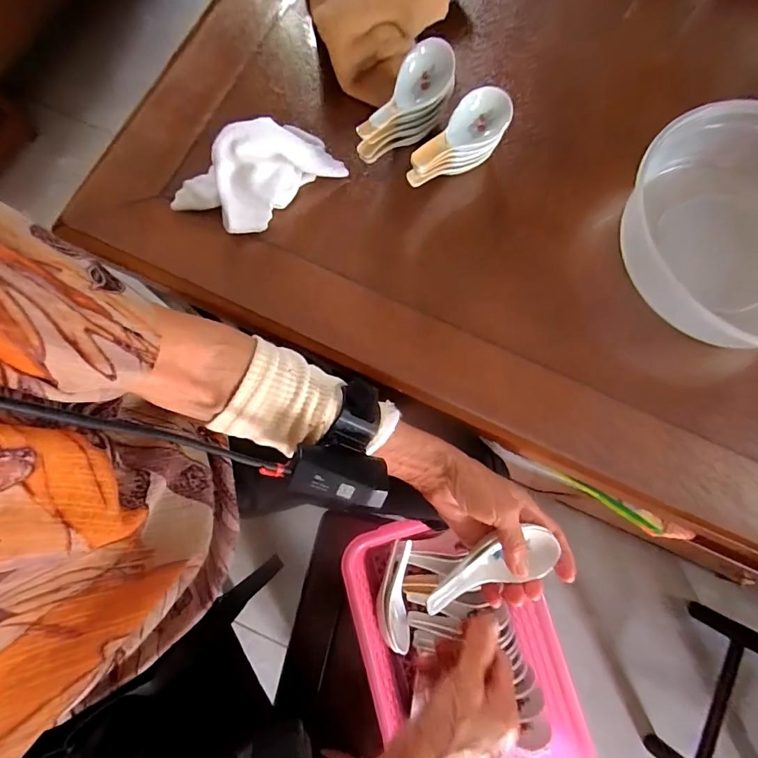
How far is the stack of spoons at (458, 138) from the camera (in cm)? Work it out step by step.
Edges: (502, 89), (412, 187)
Real size parallel to the image plane ~ 12.5 cm
Size in the image = sqrt((502 - 412)**2 + (187 - 89)**2) = 133 px
Focal length ~ 410 px
Depth = focal length * real size / size in the image = 410 * 12.5 / 133 = 38.5 cm
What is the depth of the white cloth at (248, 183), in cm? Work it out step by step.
Edges: (172, 210), (298, 127)
Real size parallel to the image plane ~ 13.9 cm
Size in the image = sqrt((298 - 172)**2 + (210 - 127)**2) = 151 px
Depth = focal length * real size / size in the image = 410 * 13.9 / 151 = 37.7 cm
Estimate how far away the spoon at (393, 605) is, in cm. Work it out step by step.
Edges: (399, 540), (397, 654)
Real size parallel to the image plane ~ 14.4 cm
Size in the image = sqrt((399 - 397)**2 + (654 - 540)**2) = 114 px
Depth = focal length * real size / size in the image = 410 * 14.4 / 114 = 51.8 cm
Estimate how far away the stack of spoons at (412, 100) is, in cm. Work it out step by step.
Edges: (450, 45), (367, 164)
Real size parallel to the image plane ~ 13.9 cm
Size in the image = sqrt((450 - 367)**2 + (164 - 45)**2) = 145 px
Depth = focal length * real size / size in the image = 410 * 13.9 / 145 = 39.3 cm
